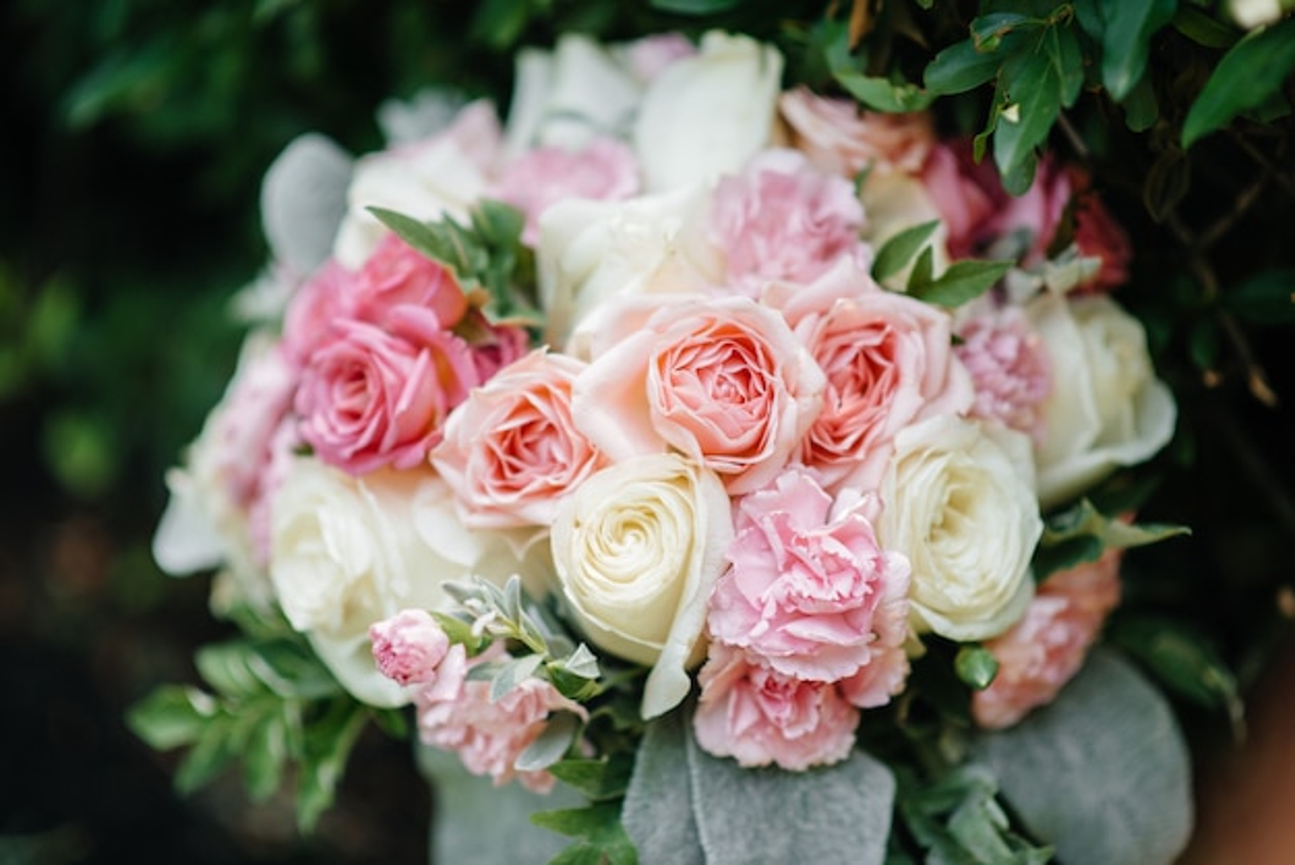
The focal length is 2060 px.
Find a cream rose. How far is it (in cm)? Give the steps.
Location: (367, 559)
Edges: (317, 650), (414, 472)
Size in pixels = sqrt((414 - 317)**2 + (650 - 472)**2) = 203 px
True size ~ 6.0 cm
Distance from the camera = focal length * true size / size in pixels = 2060 * 6.0 / 203 = 60.9 cm
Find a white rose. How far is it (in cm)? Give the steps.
Location: (644, 563)
Edges: (642, 458), (650, 717)
Size in pixels = sqrt((650 - 642)**2 + (717 - 458)**2) = 259 px
True size ~ 7.1 cm
Distance from the camera = focal length * true size / size in pixels = 2060 * 7.1 / 259 = 56.5 cm
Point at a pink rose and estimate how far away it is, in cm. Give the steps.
Location: (700, 388)
Edges: (582, 373), (820, 402)
Size in pixels = sqrt((820 - 582)**2 + (402 - 373)**2) = 240 px
True size ~ 6.6 cm
Distance from the camera = focal length * true size / size in pixels = 2060 * 6.6 / 240 = 56.6 cm
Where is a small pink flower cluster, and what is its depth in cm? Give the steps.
Location: (466, 698)
Edges: (375, 623), (553, 779)
Size in pixels = sqrt((553 - 375)**2 + (779 - 623)**2) = 237 px
True size ~ 6.6 cm
Distance from the camera = focal length * true size / size in pixels = 2060 * 6.6 / 237 = 57.4 cm
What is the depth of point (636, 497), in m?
0.56
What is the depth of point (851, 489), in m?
0.57
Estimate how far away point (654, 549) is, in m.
0.56
